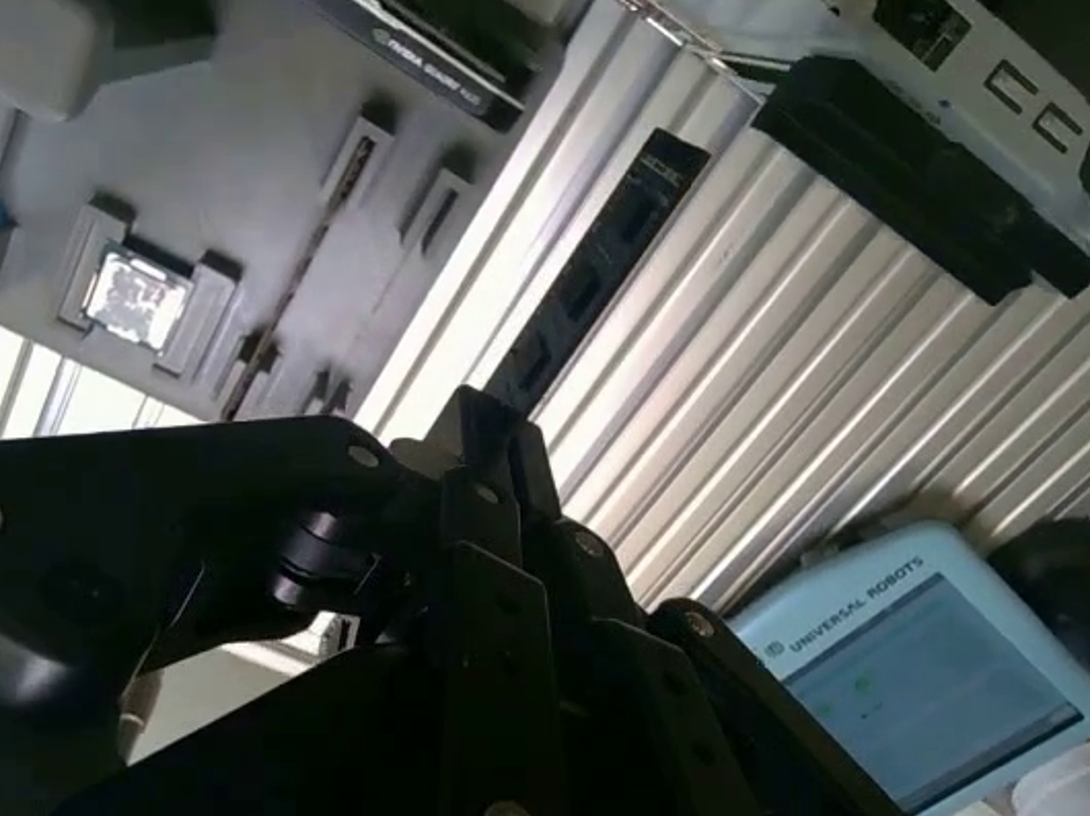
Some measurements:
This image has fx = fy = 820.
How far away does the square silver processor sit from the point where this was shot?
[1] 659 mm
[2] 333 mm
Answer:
2
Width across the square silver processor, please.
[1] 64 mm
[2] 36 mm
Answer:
2
